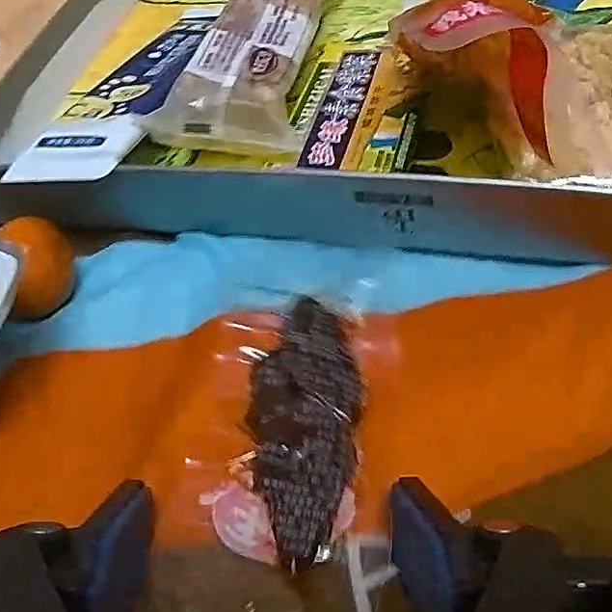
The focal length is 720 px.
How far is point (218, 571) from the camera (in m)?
0.15
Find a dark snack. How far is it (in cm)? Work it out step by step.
Location: (308, 393)
Opposite edges: (248, 427), (353, 439)
Size in the image = sqrt((353 - 248)**2 + (439 - 427)**2) = 106 px
True size ~ 2.5 cm
Depth = focal length * true size / size in the image = 720 * 2.5 / 106 = 17.0 cm
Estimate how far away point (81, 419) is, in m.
0.19
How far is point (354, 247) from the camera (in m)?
0.23
